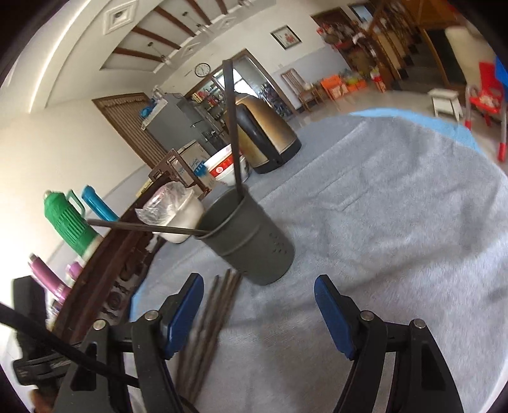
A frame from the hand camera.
Is the claim 'the kettle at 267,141 is nearer the camera than the dark cup' true?
=> no
Would the grey cloth at 383,205 appear on the right or left if this photo were shown unmirrored?
=> right
